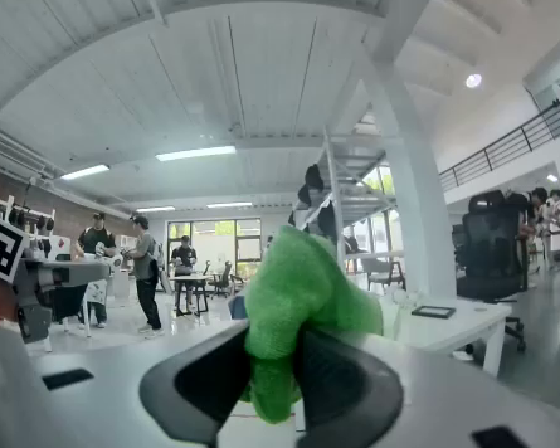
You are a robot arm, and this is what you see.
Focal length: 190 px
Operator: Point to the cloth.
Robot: (295,288)
